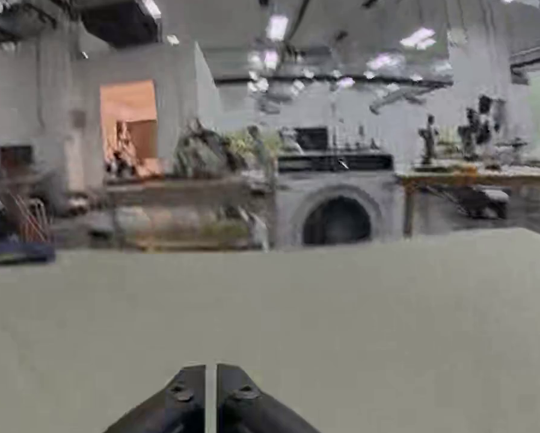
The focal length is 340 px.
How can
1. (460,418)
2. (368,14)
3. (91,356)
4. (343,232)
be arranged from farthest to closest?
(368,14) > (343,232) > (91,356) > (460,418)

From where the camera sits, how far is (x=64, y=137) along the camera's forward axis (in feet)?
17.046

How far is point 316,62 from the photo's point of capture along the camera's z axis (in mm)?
8290

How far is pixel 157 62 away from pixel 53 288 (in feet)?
20.618

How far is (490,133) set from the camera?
3834 millimetres

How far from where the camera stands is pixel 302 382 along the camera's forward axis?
0.434m

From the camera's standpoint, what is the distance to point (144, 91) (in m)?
6.080

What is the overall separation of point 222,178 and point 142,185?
1.328 feet

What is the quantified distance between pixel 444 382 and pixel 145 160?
6603 mm

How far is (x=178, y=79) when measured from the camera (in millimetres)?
6027

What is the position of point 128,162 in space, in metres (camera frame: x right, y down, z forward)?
(-1.624, -0.630, 3.692)

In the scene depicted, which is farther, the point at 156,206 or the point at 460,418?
the point at 156,206

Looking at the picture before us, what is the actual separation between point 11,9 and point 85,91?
235.6 centimetres

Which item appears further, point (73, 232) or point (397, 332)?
point (73, 232)

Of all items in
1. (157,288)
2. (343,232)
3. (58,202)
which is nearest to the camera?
(157,288)

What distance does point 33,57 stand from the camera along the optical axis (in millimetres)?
4822

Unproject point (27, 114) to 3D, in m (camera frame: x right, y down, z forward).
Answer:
(-4.357, -1.921, 5.008)

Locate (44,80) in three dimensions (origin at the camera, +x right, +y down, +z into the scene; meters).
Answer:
(-3.984, -2.535, 4.959)

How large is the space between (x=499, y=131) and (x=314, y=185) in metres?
3.699

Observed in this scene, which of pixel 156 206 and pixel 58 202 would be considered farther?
pixel 58 202

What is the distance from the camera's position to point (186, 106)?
6.145 m

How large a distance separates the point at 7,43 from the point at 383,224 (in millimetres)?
6847

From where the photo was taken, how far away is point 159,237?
5.925ft
